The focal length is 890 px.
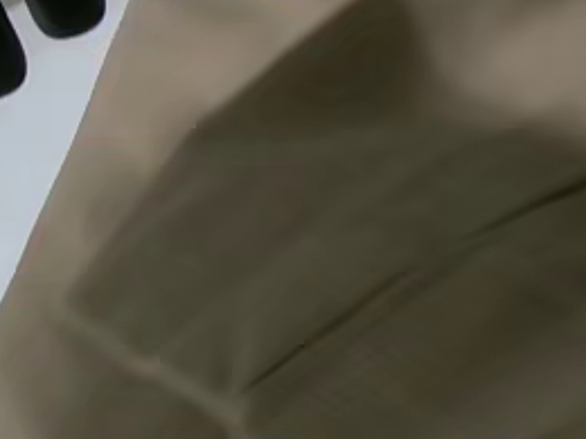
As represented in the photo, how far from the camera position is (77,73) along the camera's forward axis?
0.457 m

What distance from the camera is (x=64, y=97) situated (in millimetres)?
438

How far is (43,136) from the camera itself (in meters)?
0.406

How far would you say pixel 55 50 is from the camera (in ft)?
1.676
